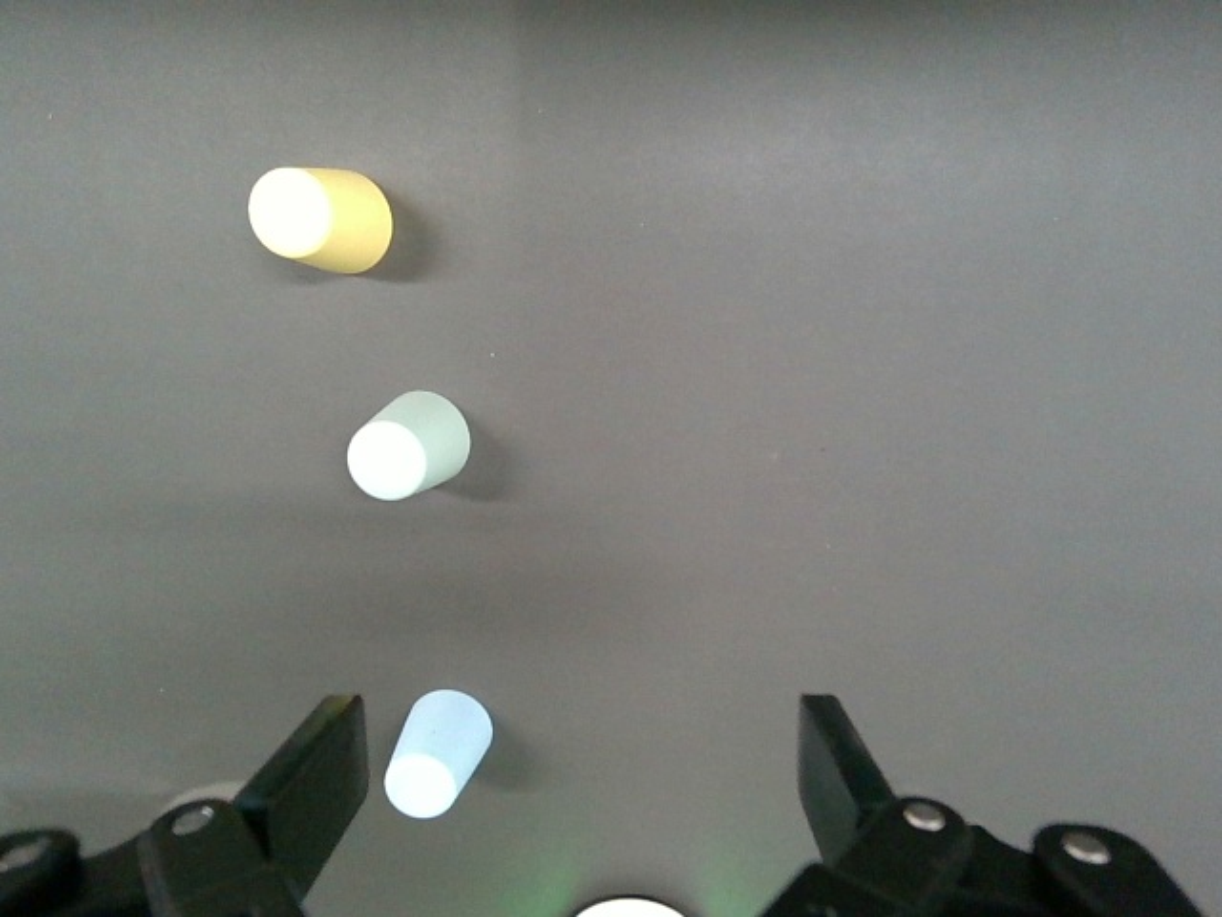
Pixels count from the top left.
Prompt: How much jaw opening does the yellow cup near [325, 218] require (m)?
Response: 0.065

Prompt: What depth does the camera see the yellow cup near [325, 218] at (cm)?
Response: 48.0

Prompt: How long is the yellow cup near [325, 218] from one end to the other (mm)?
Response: 102

